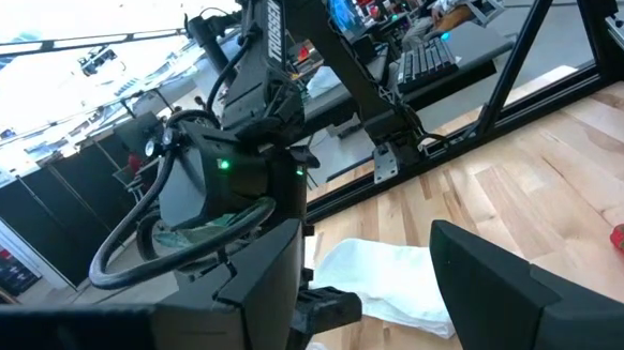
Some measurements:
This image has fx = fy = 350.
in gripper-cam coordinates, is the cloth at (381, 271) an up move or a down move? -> down
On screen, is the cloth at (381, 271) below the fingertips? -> yes
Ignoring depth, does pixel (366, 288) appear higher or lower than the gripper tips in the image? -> lower
